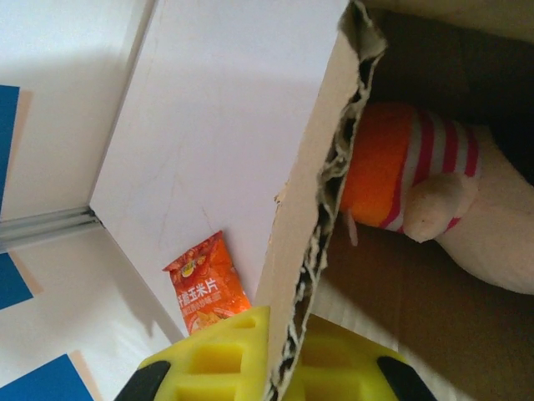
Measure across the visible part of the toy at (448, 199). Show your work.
True size ~ 6.5 cm
Edges: (437, 241), (469, 126)
Apparent size = sqrt((469 - 437)**2 + (241 - 126)**2) = 119 px
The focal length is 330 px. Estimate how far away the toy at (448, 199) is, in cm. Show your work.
Depth = focal length * true size / apparent size = 330 * 6.5 / 119 = 18.0 cm
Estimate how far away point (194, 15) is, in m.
0.410
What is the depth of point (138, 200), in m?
0.539
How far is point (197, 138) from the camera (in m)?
0.441
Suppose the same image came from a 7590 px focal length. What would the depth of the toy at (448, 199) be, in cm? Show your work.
Depth = focal length * true size / apparent size = 7590 * 6.5 / 119 = 414.6 cm
